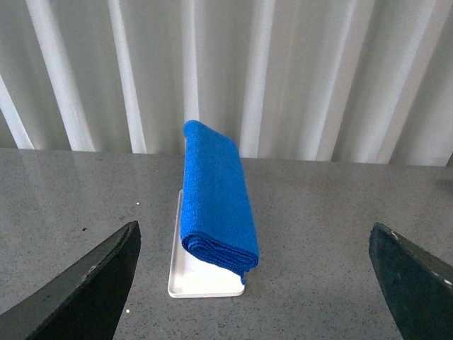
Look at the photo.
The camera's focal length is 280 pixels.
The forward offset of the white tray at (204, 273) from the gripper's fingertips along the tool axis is 217 millimetres.
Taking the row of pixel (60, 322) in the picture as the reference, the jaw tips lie above it.
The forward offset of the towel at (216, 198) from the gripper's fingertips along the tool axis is 215 millimetres.
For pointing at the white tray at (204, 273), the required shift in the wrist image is down.
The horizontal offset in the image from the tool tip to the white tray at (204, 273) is 41 millimetres left.
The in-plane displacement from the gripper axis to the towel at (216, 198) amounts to 21 millimetres left and 135 millimetres down.
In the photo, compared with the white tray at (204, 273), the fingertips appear higher.
